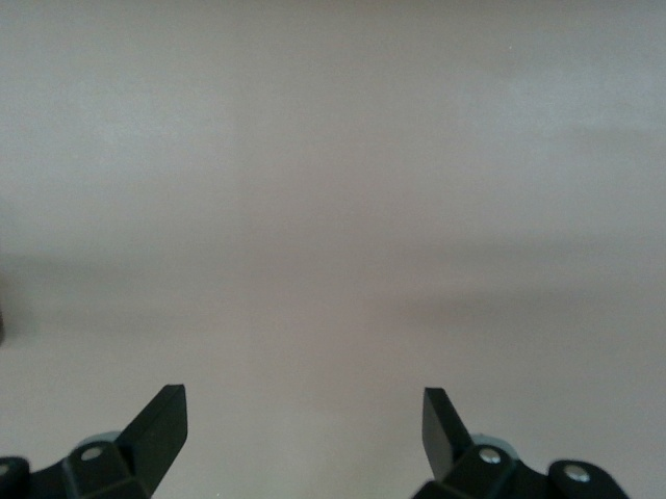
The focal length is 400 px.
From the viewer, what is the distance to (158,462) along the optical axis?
128 millimetres

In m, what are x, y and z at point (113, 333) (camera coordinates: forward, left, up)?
(0.580, 0.321, -0.119)

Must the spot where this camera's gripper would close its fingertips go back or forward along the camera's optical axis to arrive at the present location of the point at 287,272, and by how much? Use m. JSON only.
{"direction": "forward", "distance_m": 0.402}

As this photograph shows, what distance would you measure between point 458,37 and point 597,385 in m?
0.547

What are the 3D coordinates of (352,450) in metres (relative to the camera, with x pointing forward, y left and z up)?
(0.628, -0.026, -0.313)

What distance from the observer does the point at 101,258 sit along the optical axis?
55.8cm

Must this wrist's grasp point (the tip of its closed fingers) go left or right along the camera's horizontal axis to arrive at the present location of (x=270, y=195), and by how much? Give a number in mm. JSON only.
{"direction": "left", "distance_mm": 77}

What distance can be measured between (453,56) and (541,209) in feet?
0.781

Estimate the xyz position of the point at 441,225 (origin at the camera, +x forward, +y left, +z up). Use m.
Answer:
(0.557, -0.147, 0.036)

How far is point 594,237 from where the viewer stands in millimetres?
564

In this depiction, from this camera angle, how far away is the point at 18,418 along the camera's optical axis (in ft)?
1.983

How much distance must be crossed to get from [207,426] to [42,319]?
11.28 inches

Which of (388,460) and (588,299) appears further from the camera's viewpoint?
(388,460)

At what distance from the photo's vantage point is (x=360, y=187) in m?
0.544

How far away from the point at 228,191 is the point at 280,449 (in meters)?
0.403

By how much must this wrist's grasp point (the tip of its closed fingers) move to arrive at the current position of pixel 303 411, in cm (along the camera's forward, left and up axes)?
(44.7, 3.8, -18.4)

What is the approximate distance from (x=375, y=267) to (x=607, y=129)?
362 mm

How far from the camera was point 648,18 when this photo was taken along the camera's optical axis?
0.508m

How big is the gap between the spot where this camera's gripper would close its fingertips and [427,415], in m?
0.047

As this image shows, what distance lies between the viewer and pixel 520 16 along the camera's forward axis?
1.655ft

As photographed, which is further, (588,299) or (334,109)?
(588,299)

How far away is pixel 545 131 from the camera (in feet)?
1.750

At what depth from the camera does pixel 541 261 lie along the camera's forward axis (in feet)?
1.869

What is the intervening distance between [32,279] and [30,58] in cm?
29.1
